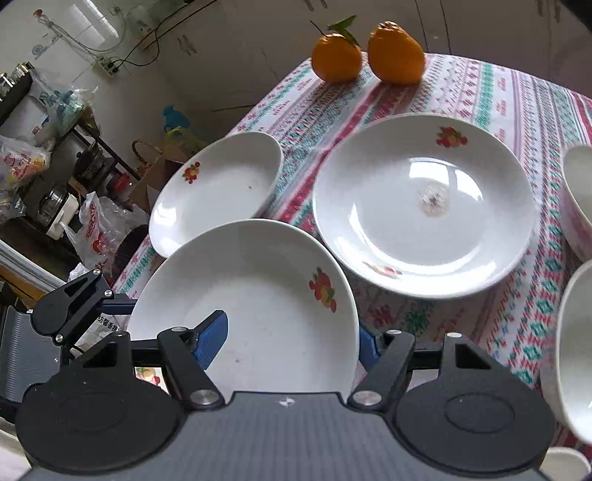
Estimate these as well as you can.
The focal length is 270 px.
How far off is point [264, 46] from whoever took this picture, in centimeters? Round it. Answer in a sentence.
Answer: It's 100 centimetres away.
How far does the camera sit from point [222, 90], in centimeters? Round it. Tell me briefly.
Answer: 141 centimetres, roughly.
When you look at this photo, can you tell me which of the two, point [336, 275] or point [210, 53], is positioned farther away from the camera that took it? Answer in a sentence.
Answer: Point [210, 53] is the farther one.
Would you say point [494, 217] lies more than 13 centimetres from where the camera is?
Answer: Yes.
Estimate the distance between the camera and point [170, 170]. (Unit: centimeters) Round it. Tell me briefly.
Answer: Depth: 105 centimetres.
Report the depth value at point [118, 291]. (Unit: centimeters) Round it. Answer in a sentence.
Answer: I'd say 33 centimetres.
Quick check: how far is point [264, 46] from point [210, 53], in centimeters? Round it. Tell me briefly.
Answer: About 36 centimetres, straight-line.
In the actual world, point [118, 291] is how far from point [336, 275], in centimeters? Round it. Answer in a sentence.
Answer: It comes to 32 centimetres.
